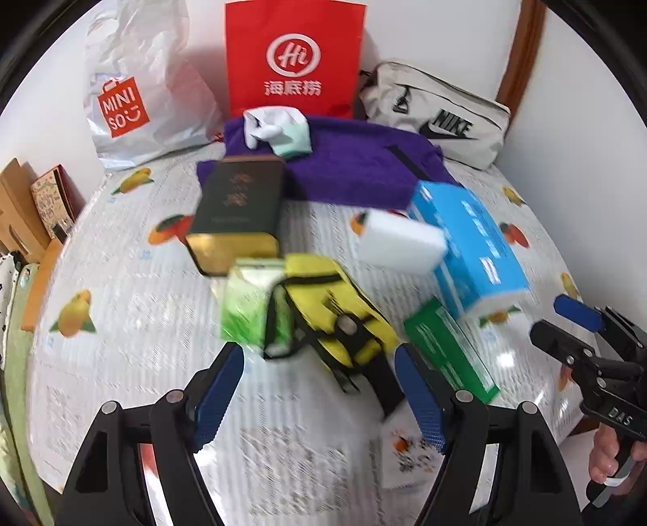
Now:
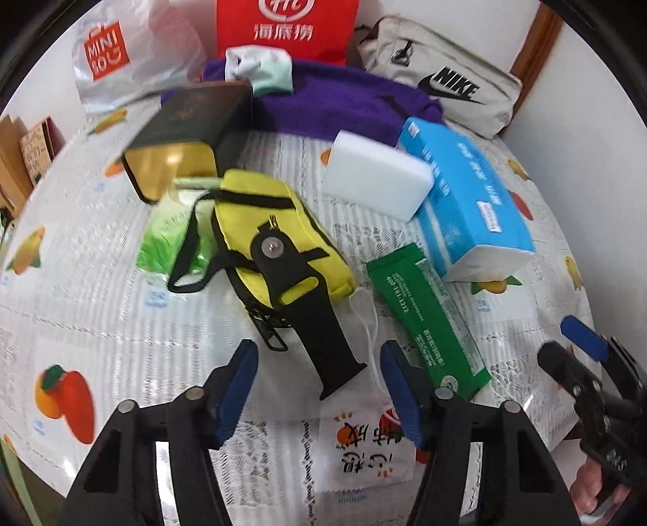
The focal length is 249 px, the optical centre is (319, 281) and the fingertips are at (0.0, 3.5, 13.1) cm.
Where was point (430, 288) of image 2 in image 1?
[449, 332]
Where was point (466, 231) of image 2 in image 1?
[473, 286]
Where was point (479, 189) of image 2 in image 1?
[482, 245]
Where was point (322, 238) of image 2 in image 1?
[368, 305]
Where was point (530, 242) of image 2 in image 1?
[526, 282]
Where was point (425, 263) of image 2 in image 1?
[443, 310]
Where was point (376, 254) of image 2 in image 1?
[406, 309]
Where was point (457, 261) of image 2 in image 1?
[467, 308]
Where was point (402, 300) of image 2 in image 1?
[429, 343]
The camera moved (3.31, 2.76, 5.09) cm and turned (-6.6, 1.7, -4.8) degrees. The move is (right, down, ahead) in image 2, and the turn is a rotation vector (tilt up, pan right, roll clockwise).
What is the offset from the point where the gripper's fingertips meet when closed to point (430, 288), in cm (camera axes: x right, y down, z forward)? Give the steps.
Match in image 1: (449, 332)
Lens distortion: too large to triangulate
Depth by eye ~ 16.7 cm
Right of the camera ~ 8.1 cm
Down from the camera ~ 0.5 cm
Offset = (right, down, depth) - fingertips = (8.1, 0.5, 16.7) - (0.0, 3.5, 13.1) = (8.1, -3.0, 3.6) cm
Would the fingertips close on that exact spot? no
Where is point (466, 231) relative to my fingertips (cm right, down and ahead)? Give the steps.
Match in image 1: (473, 286)
Lens distortion: too large to triangulate
Depth by eye ~ 14.2 cm
Right of the camera ~ 9.7 cm
Down from the camera ~ -3.3 cm
Offset = (right, down, depth) - fingertips = (9.7, -3.3, 14.2) - (0.0, 3.5, 13.1) = (9.7, -6.8, 1.1) cm
Would the fingertips close on that exact spot? no
